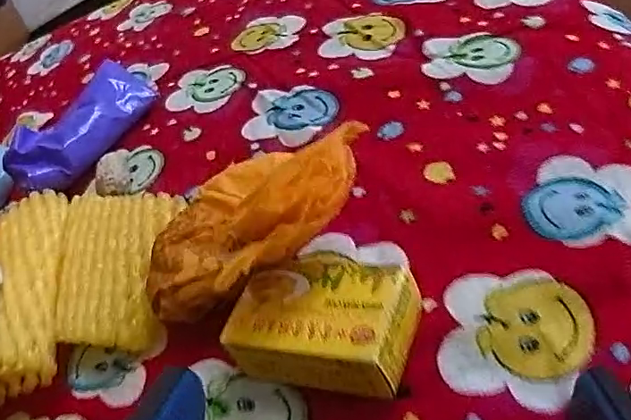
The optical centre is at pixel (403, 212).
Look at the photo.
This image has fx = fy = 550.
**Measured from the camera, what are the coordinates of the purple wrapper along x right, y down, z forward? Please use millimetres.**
-130, -39, 205

